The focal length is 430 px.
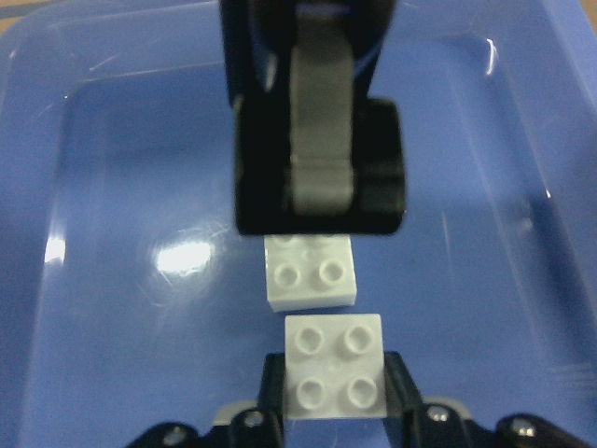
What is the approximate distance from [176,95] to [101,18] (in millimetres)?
49

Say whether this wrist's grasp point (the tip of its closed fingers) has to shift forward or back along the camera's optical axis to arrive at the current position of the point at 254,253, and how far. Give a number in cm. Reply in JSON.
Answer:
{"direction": "forward", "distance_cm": 1.9}

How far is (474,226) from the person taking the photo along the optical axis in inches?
6.96

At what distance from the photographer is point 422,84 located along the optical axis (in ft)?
0.676

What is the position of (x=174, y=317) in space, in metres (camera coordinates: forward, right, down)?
(0.171, -0.051, 0.038)

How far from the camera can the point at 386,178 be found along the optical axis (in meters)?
0.064

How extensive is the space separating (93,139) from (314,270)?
130mm

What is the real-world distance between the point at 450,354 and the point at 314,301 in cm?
5.3

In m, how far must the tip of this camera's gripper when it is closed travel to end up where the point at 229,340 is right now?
0.043

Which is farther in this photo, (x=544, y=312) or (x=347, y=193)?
(x=544, y=312)

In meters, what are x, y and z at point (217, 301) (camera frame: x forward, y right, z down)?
(0.172, -0.034, 0.032)

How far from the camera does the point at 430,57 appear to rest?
8.34 inches

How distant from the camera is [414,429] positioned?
0.114 m

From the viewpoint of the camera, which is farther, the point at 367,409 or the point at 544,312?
the point at 544,312

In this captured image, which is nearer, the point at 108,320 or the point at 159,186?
the point at 108,320

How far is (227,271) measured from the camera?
0.580ft

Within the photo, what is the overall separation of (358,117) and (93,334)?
5.92 inches

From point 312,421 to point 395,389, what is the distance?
0.039m

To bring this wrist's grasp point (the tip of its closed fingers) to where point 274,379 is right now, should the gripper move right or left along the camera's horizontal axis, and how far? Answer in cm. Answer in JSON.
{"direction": "left", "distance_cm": 2.0}

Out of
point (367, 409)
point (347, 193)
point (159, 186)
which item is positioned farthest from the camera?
point (159, 186)

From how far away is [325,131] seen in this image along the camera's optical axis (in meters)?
0.064

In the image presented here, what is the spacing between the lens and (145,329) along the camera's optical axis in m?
0.170

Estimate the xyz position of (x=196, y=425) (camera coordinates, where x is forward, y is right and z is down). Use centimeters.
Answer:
(15.5, -3.9, 7.4)

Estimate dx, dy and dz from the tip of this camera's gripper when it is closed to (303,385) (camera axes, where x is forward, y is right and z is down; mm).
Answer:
(-26, -11, -9)

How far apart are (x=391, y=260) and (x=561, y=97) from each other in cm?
9.9

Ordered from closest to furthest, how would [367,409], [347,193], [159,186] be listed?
1. [347,193]
2. [367,409]
3. [159,186]

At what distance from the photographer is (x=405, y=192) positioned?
6.3 cm
